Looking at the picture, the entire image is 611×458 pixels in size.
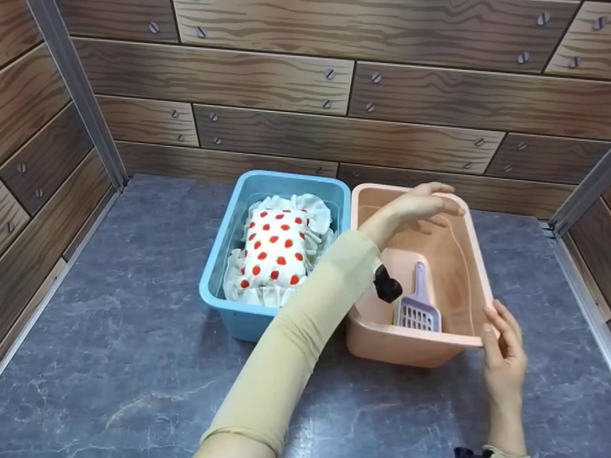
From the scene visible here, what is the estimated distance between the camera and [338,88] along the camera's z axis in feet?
2.372

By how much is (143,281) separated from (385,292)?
52.5 cm

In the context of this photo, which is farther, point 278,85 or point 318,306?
point 278,85

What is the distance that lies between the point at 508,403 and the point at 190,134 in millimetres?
810

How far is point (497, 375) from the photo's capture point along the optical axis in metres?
0.481

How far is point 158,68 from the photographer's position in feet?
2.382

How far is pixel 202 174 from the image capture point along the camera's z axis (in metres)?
0.943

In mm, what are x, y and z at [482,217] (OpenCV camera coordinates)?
(465, -31, 924)

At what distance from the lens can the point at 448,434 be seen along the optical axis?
584 mm

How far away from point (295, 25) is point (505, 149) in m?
0.541

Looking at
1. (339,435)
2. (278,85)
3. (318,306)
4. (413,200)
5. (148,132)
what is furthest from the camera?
(148,132)

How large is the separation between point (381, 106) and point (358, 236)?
411 mm

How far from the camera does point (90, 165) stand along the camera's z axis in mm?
843

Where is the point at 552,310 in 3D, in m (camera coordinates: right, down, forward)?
(0.521, 0.172, 0.748)

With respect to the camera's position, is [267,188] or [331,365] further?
[267,188]

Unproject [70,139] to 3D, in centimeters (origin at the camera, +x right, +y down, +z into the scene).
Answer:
(-53.4, -20.4, 76.7)

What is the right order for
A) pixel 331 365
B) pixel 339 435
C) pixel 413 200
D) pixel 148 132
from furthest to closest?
pixel 148 132 > pixel 331 365 > pixel 339 435 > pixel 413 200

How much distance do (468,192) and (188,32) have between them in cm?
74.6

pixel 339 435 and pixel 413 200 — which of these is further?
pixel 339 435

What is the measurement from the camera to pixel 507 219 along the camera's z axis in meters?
0.922

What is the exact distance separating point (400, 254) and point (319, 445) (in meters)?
0.420

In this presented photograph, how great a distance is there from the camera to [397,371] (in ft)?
2.130

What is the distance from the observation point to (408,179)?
884mm
